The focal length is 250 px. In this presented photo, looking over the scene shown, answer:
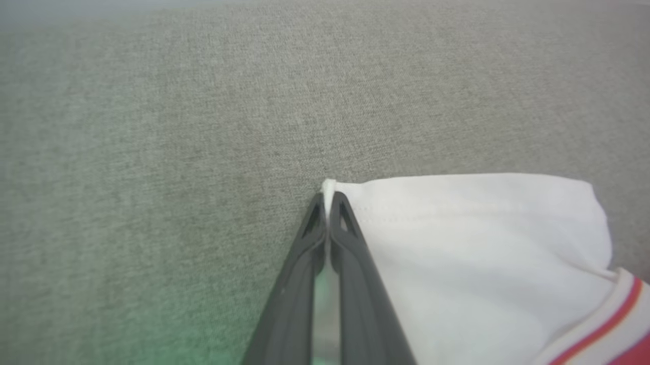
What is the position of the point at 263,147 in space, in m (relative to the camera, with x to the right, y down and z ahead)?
(-0.025, -0.018, 0.100)

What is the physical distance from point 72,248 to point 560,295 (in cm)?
19.4

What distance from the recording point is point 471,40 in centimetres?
14.3

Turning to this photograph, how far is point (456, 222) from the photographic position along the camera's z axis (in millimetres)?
108

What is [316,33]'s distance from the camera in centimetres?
12.6

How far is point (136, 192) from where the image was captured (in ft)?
0.288

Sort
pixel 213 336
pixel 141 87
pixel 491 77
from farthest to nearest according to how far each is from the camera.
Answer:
pixel 491 77 → pixel 141 87 → pixel 213 336

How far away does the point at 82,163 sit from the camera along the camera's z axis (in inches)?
3.45

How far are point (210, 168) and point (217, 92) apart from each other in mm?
36

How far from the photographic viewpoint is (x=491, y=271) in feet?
0.337

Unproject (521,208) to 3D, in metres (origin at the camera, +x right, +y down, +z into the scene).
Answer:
(0.094, 0.008, 0.115)

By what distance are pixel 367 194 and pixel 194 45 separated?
0.106 metres

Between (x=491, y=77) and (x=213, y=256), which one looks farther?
(x=491, y=77)

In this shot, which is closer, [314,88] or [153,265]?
[153,265]

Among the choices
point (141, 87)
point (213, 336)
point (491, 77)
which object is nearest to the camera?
point (213, 336)

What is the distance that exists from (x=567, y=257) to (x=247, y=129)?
0.521ft

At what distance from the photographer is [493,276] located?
0.337 feet

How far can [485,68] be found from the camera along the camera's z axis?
13.6 centimetres

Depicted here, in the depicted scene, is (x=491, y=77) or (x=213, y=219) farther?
(x=491, y=77)

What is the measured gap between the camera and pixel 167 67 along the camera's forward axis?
10.6cm

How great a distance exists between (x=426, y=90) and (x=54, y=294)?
171 mm

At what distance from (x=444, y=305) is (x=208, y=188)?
104 mm

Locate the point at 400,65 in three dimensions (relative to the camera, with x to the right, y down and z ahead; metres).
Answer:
(0.039, -0.066, 0.127)
